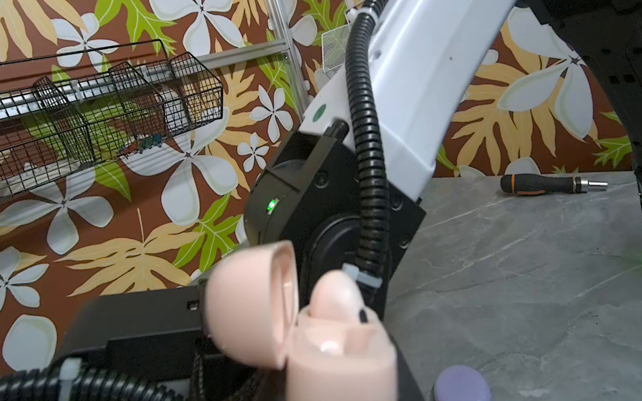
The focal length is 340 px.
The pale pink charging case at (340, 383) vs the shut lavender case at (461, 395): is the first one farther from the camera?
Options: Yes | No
No

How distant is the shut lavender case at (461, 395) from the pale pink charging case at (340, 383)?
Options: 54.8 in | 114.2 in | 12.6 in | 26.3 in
12.6 in

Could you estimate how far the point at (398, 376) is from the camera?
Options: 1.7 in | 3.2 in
3.2 in

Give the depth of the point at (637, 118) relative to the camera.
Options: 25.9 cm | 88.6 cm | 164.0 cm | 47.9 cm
25.9 cm

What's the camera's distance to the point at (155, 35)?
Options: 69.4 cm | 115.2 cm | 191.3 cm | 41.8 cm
69.4 cm

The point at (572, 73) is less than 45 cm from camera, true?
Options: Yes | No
No

